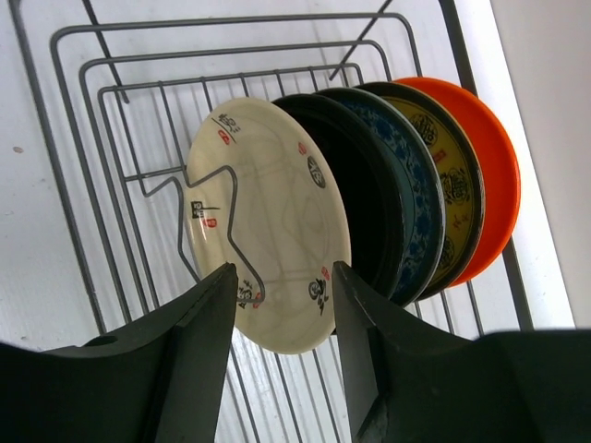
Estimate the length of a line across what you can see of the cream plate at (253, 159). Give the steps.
Actual span ≈ 14.5 cm
Edge pixels: (242, 98), (292, 353)
Span in the image = √((292 − 242)² + (353 − 98)²) = 260 px
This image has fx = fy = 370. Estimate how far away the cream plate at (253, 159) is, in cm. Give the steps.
Distance = focal length × actual span ÷ span in the image = 370 × 14.5 ÷ 260 = 20.6 cm
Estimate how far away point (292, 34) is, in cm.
32.1
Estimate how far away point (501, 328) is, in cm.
39.5
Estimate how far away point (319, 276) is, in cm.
18.7
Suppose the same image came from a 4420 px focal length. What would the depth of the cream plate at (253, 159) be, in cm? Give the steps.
Distance = focal length × actual span ÷ span in the image = 4420 × 14.5 ÷ 260 = 246.5 cm
